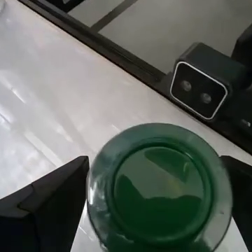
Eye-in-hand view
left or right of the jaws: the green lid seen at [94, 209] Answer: The lateral correction needed for the green lid seen at [94, 209] is to the left.
